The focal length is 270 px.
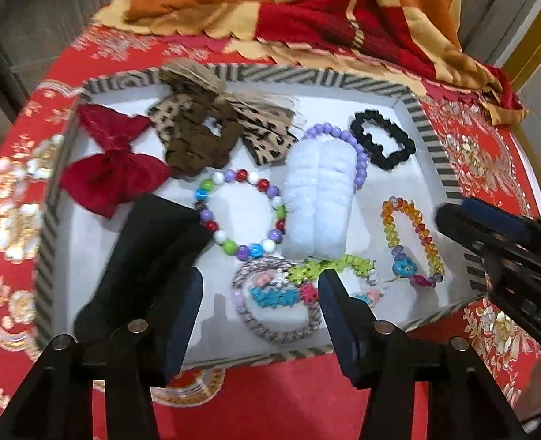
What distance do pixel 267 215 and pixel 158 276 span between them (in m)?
0.089

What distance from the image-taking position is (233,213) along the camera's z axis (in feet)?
0.643

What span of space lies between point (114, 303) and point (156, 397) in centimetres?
7.6

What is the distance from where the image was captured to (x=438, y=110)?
0.303 m

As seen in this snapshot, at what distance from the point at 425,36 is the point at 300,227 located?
1.254 ft

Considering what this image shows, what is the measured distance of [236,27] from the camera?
0.274 meters

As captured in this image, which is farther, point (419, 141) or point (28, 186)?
point (419, 141)

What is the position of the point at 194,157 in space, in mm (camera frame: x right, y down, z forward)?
(-50, -41, 171)

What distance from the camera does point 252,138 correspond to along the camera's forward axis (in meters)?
0.217

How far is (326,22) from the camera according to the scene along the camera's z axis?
28.5 centimetres

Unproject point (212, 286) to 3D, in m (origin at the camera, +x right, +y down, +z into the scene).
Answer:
(-0.038, 0.044, 0.174)

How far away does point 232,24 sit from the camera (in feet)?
0.895

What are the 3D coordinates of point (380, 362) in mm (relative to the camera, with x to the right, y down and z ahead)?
(33, 43, 69)

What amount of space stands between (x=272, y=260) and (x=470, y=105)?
0.426 meters

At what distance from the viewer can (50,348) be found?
0.190 feet

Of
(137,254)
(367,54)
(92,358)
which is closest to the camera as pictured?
(92,358)

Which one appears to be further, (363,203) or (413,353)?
(363,203)

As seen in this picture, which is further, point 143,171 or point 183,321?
point 143,171

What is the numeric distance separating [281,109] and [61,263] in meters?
0.208

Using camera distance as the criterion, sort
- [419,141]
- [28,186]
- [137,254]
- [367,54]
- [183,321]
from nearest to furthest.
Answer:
[183,321] → [137,254] → [28,186] → [419,141] → [367,54]

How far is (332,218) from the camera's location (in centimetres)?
16.2

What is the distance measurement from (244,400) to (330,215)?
13.4 centimetres

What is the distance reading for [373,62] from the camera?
1.008 feet
